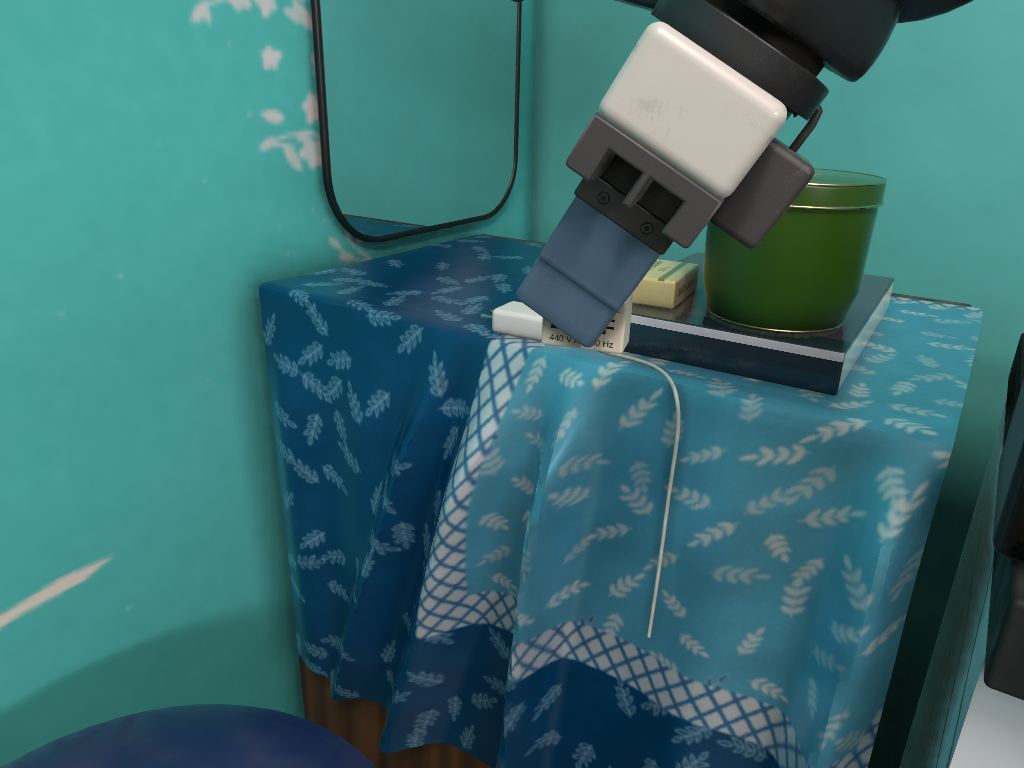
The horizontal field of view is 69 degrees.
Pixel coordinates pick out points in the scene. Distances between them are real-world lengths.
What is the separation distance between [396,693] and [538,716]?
0.556ft

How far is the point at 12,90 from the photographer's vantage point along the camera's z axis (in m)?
0.611

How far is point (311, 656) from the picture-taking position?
0.991 metres

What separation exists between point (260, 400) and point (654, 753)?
0.587 meters

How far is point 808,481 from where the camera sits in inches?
21.72

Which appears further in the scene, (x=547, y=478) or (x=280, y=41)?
(x=280, y=41)

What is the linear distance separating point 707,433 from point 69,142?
0.607 metres

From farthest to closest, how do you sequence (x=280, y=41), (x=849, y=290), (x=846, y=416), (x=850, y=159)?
(x=850, y=159) > (x=280, y=41) > (x=849, y=290) > (x=846, y=416)

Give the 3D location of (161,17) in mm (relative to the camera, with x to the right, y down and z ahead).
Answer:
(-331, -346, 700)

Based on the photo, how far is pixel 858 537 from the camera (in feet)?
1.747

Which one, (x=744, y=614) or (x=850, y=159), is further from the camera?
(x=850, y=159)

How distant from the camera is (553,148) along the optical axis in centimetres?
126.2

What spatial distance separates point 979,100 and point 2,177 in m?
1.068

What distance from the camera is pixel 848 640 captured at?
0.528m

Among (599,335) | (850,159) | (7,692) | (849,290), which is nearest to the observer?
(599,335)

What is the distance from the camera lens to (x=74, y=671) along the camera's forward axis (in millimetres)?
773

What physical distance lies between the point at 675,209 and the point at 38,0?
618 millimetres

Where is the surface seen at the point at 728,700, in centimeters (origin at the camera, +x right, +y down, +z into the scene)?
(18.9, 27.6, 64.6)

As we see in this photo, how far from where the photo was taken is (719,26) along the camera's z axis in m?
0.240

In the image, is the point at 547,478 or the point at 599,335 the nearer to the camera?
the point at 599,335

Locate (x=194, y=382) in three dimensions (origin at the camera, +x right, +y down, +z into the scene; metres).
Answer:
(-0.351, -0.002, 0.818)

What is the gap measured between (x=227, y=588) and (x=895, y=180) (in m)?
1.022

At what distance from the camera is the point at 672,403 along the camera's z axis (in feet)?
1.955
